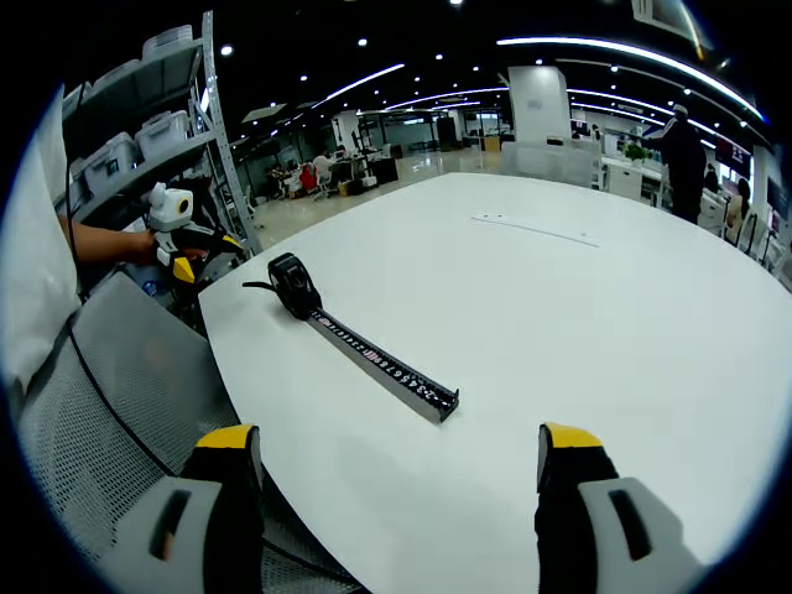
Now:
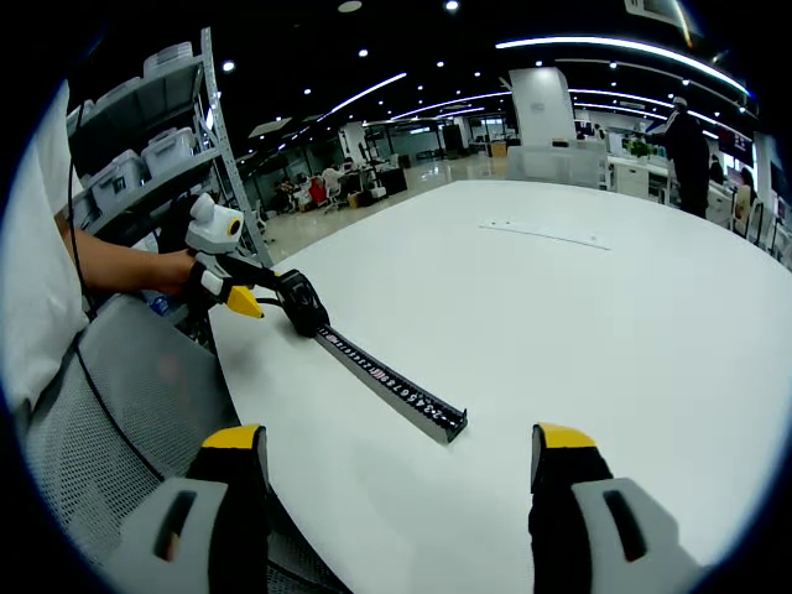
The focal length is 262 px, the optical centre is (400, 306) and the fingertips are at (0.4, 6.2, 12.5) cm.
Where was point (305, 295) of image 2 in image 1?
[299, 278]
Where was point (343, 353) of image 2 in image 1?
[336, 335]
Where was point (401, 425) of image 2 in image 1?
[393, 405]
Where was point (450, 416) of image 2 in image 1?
[443, 396]
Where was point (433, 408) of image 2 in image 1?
[426, 389]
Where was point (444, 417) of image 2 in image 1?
[437, 397]
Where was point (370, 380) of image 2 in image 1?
[363, 361]
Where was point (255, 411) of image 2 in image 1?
[248, 392]
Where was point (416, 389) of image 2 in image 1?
[409, 370]
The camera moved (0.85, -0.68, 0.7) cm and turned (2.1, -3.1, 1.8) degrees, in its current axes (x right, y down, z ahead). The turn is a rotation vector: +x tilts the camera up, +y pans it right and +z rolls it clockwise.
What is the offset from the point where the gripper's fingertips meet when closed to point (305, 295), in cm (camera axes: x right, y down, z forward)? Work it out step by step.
Same point in image 1: (299, 278)
Lens distortion: too large to triangulate
Depth ≈ 33.7 cm
Right of the camera ≈ -12.8 cm
Down from the camera ≈ -1.5 cm
From the fingertips = (right, down, depth) − fingertips = (-12.8, -1.5, 33.7) − (0.4, 6.2, 12.5) = (-13.2, -7.7, 21.2) cm
Is that point where the fingertips would close? no
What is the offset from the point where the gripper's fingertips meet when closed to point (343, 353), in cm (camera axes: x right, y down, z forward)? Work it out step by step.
Same point in image 1: (336, 335)
Lens distortion: small
Corrected for the turn = (336, 335) rotated by (-2.1, 3.1, -1.8) degrees = (352, 346)
Parallax in x = 352 − 343 = 9 px, too small to triangulate
Depth ≈ 29.2 cm
Right of the camera ≈ -6.5 cm
Down from the camera ≈ 5.4 cm
From the fingertips = (right, down, depth) − fingertips = (-6.5, 5.4, 29.2) − (0.4, 6.2, 12.5) = (-6.9, -0.8, 16.7) cm
Is that point where the fingertips would close? no
